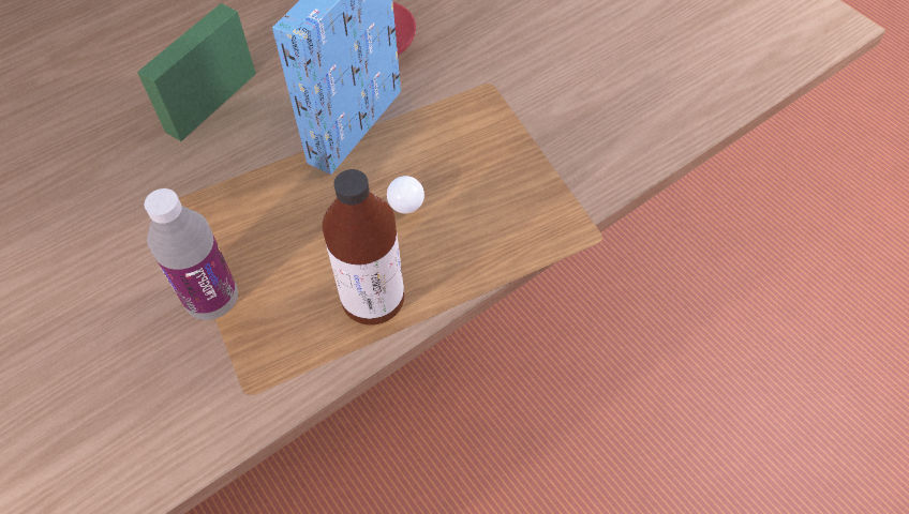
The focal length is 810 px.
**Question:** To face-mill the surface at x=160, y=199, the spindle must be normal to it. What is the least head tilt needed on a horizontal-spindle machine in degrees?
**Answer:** 90°

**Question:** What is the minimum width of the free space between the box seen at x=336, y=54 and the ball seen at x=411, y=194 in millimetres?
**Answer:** 81 millimeters

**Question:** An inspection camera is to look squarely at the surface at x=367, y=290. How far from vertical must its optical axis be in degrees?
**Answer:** 90°

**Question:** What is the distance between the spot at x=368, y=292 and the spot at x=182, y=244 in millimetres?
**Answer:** 181 millimeters

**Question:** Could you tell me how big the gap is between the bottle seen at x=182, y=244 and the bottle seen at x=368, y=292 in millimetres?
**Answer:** 113 millimeters

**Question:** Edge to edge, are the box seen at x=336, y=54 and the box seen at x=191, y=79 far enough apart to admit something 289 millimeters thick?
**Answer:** No

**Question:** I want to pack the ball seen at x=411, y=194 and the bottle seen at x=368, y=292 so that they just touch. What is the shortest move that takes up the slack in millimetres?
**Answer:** 71 millimeters

